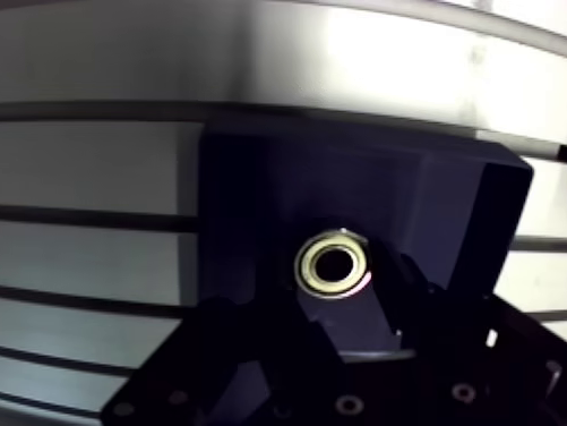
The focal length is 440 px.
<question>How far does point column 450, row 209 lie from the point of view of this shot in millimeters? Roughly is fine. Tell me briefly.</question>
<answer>Somewhere near 181 mm.</answer>
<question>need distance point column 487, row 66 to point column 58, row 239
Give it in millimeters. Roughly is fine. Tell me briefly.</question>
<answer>I get 206 mm.</answer>
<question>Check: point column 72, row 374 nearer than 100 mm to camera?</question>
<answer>No</answer>
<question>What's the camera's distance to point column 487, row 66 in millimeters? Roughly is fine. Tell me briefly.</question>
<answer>Estimated at 159 mm.</answer>
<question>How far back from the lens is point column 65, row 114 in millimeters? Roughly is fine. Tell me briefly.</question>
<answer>Approximately 165 mm.</answer>
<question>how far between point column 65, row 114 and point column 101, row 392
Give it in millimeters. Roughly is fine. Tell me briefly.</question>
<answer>About 169 mm apart.</answer>
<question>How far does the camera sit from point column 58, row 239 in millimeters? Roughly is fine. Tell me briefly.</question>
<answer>185 mm from the camera.</answer>
